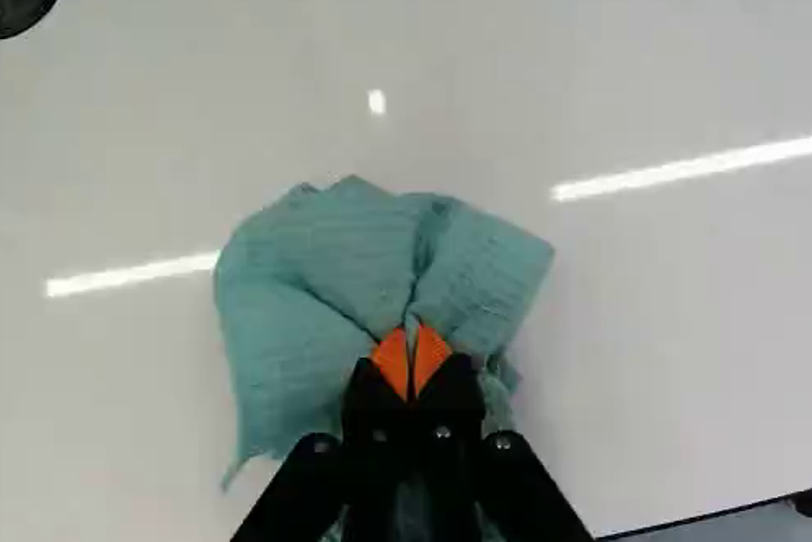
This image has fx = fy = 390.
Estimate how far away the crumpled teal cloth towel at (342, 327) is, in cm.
18.1
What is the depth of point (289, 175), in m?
0.256
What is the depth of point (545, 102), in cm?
25.4
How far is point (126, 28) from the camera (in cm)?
31.3
